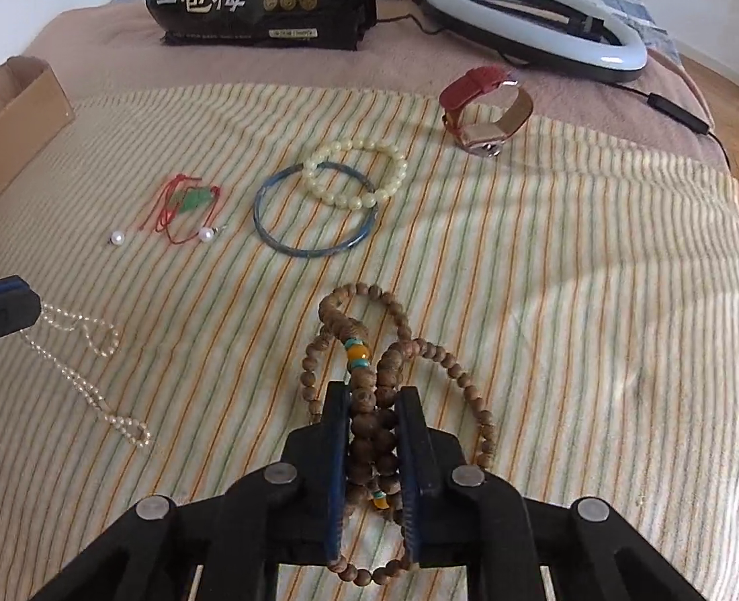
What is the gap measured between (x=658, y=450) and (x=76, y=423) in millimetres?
295

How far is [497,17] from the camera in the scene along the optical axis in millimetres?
280

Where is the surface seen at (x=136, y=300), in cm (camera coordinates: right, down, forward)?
(-12.7, 0.1, 20.1)

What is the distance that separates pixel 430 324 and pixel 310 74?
23.7 centimetres

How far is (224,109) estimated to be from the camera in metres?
0.27

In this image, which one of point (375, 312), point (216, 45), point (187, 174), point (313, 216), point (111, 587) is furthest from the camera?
point (216, 45)

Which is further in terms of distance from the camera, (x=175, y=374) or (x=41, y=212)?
(x=41, y=212)

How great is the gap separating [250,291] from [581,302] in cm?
16.9

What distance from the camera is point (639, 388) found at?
0.575 ft

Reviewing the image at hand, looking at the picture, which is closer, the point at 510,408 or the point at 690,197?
the point at 510,408

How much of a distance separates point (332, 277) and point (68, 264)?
175 millimetres

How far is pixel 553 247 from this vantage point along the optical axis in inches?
8.26

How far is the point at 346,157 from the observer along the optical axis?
0.24 m

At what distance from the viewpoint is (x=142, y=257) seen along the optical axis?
0.700 feet

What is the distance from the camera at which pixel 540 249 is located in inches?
8.26

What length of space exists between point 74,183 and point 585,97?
0.42 meters

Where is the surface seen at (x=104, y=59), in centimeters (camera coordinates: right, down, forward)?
(-31.4, -28.2, 35.1)

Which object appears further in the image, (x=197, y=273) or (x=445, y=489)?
(x=197, y=273)

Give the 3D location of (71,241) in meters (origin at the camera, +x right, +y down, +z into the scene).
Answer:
(-0.199, -0.038, 0.222)

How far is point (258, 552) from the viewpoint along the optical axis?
0.06 meters

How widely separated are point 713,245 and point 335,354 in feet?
0.84

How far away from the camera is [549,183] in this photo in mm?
227

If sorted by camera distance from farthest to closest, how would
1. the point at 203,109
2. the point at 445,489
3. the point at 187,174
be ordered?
the point at 203,109
the point at 187,174
the point at 445,489
